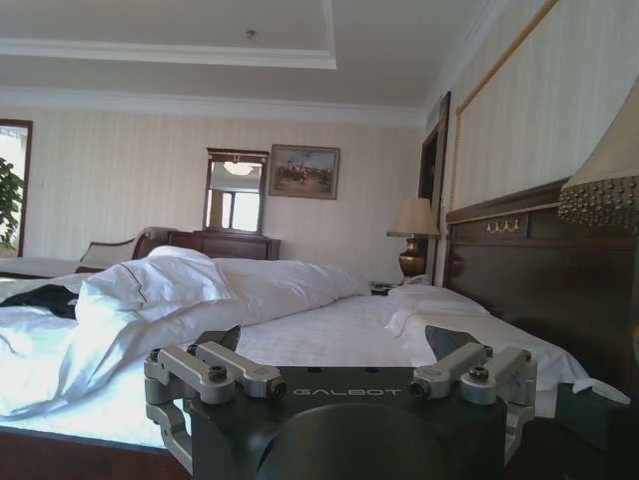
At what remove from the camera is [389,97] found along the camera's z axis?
3.998 m

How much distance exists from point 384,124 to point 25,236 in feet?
14.563

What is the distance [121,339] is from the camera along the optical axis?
94.4 centimetres

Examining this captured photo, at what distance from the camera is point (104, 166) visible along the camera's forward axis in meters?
4.582

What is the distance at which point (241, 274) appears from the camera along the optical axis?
1582 millimetres

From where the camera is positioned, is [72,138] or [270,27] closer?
[270,27]

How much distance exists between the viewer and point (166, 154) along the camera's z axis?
4.518 meters

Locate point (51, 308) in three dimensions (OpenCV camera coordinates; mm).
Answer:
(-843, 209, 1242)

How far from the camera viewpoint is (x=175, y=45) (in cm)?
345.9

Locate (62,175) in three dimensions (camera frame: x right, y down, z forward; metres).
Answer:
(-3.007, -0.807, 4.623)

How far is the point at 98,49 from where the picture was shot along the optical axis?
358.0 cm

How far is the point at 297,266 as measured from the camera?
6.158 feet

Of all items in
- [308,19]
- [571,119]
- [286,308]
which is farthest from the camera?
[308,19]

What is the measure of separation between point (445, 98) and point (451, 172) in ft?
2.456

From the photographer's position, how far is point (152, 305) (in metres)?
1.076

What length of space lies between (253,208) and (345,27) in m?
2.191

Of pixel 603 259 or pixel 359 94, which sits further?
pixel 359 94

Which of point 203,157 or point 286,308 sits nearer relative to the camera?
point 286,308

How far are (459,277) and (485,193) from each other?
1.751ft

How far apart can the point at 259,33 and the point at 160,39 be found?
3.041 feet

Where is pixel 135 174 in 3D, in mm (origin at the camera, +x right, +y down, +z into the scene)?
(-2097, -803, 4551)

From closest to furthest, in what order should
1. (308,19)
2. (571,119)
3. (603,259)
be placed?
(603,259)
(571,119)
(308,19)

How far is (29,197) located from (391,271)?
4372mm
